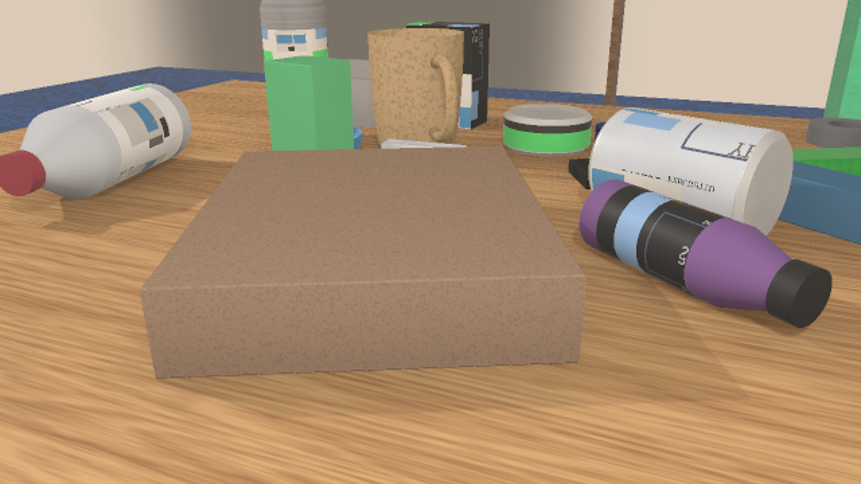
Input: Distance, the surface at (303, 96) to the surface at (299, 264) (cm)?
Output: 24.7
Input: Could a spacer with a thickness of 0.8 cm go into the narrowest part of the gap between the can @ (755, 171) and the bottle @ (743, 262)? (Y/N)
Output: Y
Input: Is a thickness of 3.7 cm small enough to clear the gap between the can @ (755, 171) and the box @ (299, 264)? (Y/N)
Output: Y
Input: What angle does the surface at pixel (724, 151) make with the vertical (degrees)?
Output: 46
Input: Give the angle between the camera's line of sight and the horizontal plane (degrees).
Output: 22
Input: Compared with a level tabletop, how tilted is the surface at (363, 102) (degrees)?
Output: 90
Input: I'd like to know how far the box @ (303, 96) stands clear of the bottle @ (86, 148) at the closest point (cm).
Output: 10.2
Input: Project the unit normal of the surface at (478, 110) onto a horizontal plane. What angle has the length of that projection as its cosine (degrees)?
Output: 0
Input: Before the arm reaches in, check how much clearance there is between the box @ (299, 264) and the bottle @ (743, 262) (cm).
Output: 3.1
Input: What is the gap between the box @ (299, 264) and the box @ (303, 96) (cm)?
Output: 3.1
